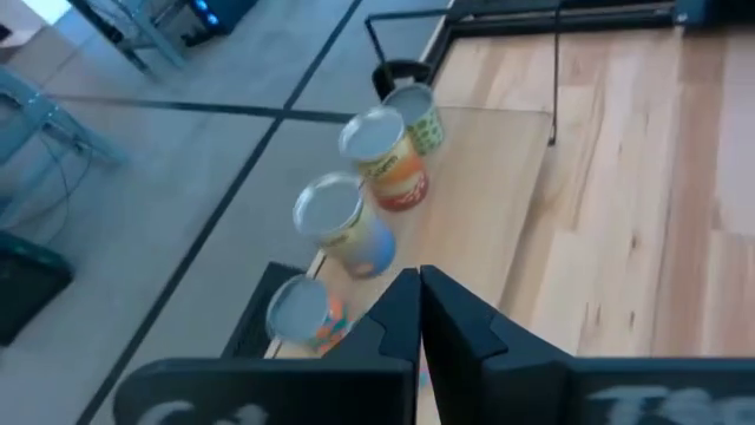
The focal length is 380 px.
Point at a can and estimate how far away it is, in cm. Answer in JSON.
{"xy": [375, 145], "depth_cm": 35.5}
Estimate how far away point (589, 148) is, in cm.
43.3
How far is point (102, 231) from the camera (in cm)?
206.1
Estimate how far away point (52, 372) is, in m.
1.637
